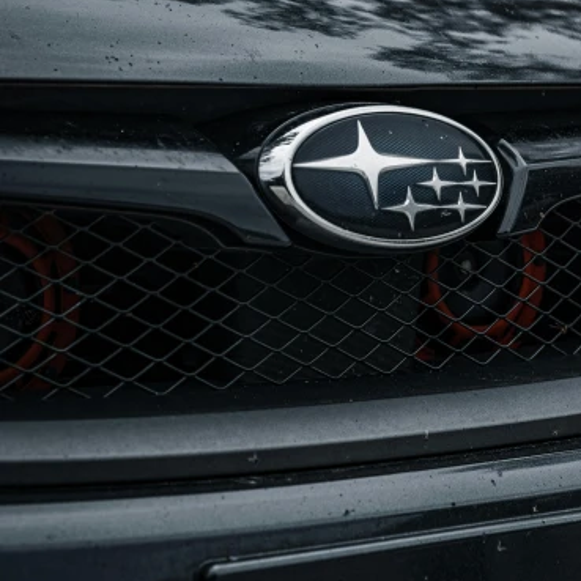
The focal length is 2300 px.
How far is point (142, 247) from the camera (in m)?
1.36
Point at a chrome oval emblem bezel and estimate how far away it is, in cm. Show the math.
Pixel: (329, 230)
Opposite edges: (257, 170), (499, 192)
Apparent span = √((499 − 257)² + (192 − 170)²) = 243 px
True span ≈ 14.4 cm
Distance = focal length × true span / apparent span = 2300 × 14.4 / 243 = 136.3 cm
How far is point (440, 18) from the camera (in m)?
1.51
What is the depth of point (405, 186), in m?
1.38
